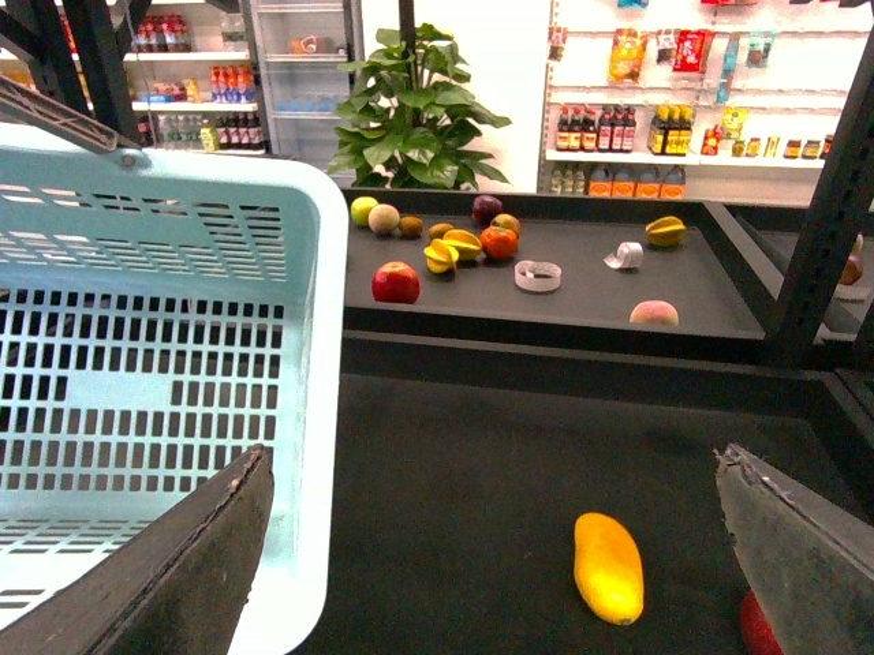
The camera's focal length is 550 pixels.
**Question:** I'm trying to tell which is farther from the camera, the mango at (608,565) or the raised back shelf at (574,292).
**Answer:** The raised back shelf

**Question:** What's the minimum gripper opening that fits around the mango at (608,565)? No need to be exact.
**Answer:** Approx. 7 centimetres

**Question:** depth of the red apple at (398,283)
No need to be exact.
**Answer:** Approx. 104 centimetres

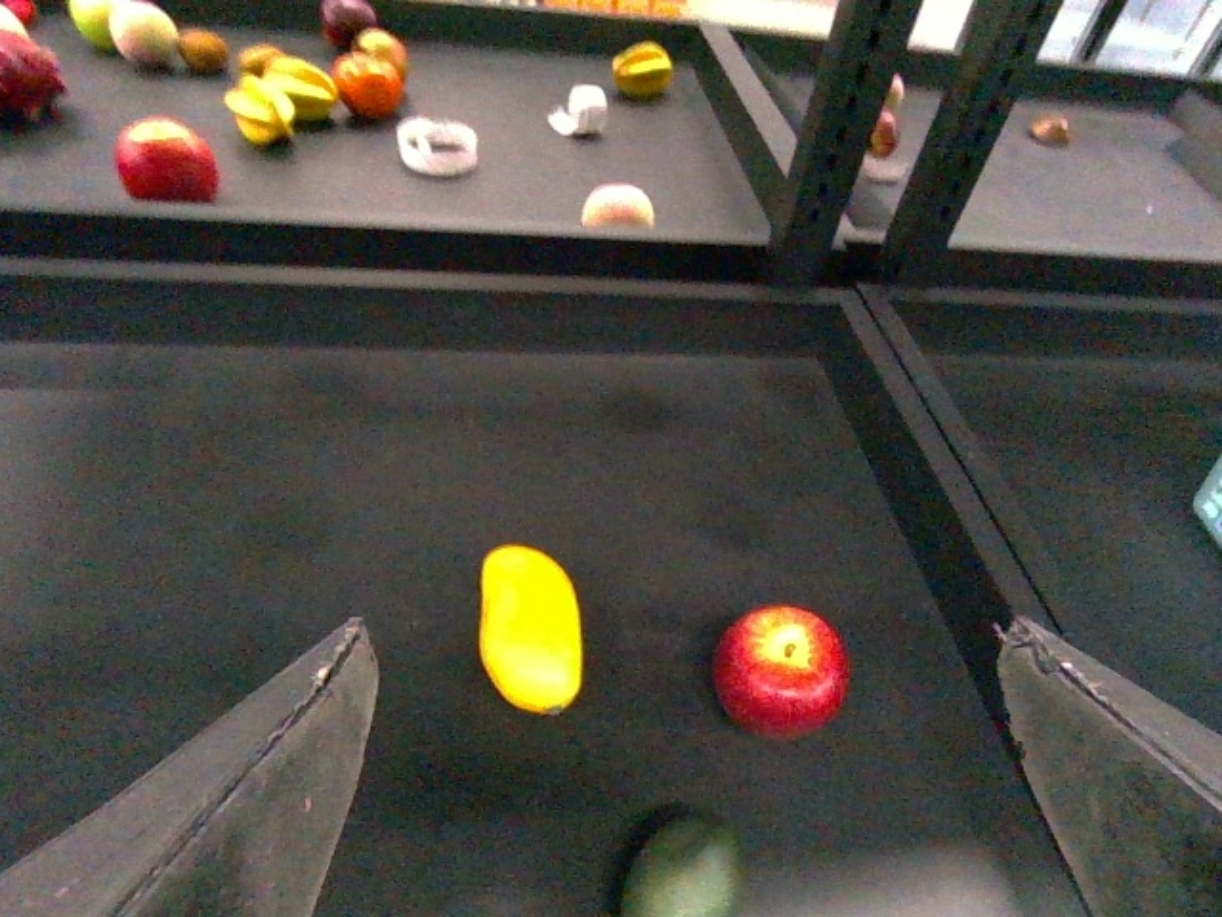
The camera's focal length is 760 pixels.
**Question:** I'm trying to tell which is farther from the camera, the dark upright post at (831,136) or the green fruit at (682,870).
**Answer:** The dark upright post

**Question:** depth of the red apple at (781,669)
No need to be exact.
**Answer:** Approx. 44 centimetres

